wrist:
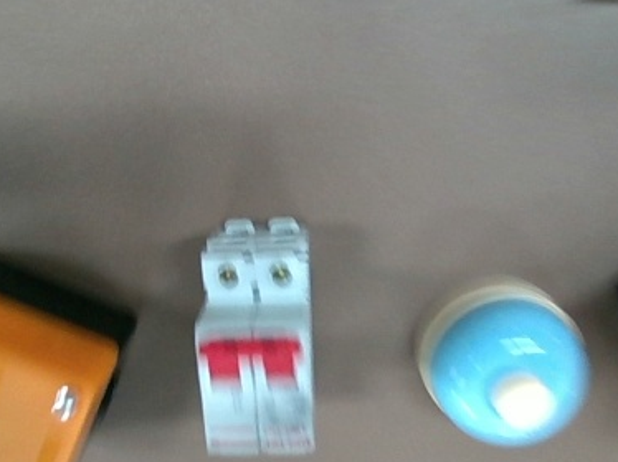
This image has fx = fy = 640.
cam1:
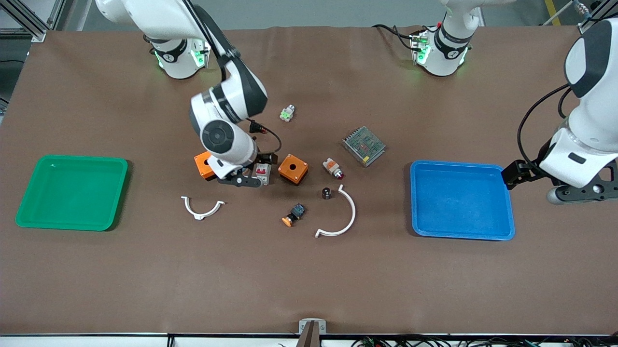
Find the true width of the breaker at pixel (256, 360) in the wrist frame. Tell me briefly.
The breaker at pixel (256, 360) in the wrist frame is roughly 3.5cm across.
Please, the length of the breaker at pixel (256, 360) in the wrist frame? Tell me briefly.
At its longest, the breaker at pixel (256, 360) in the wrist frame measures roughly 8.8cm.
